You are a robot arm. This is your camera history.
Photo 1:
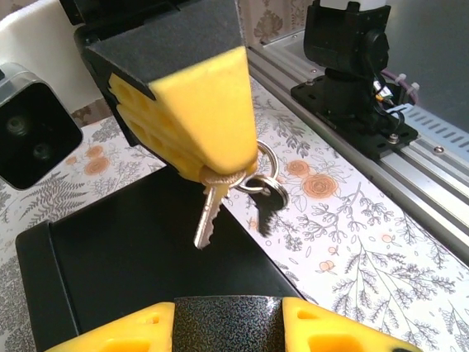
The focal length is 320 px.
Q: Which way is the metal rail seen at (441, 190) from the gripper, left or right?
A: Hmm, right.
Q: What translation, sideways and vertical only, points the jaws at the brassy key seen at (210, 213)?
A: Approximately 0.006 meters left and 0.019 meters up.
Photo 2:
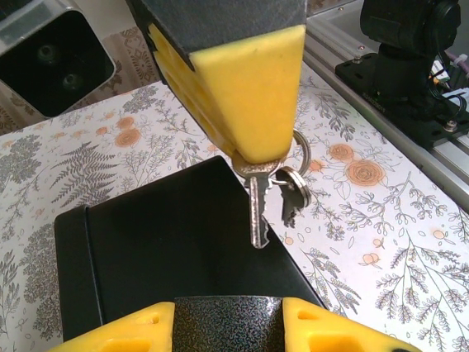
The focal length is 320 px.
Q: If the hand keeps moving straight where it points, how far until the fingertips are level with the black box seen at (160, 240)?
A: 0.046 meters along the approach axis.
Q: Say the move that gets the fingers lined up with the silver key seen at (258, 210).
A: About 0.009 meters right and 0.026 meters up.
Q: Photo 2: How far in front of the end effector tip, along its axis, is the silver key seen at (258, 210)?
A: 0.016 meters more.
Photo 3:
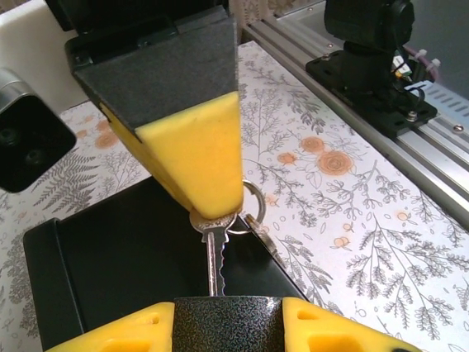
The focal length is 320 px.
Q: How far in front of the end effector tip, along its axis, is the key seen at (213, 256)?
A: 0.016 meters in the pointing direction.
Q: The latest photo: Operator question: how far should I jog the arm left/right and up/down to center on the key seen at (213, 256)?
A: 0.004 meters left and 0.010 meters up in the gripper frame.
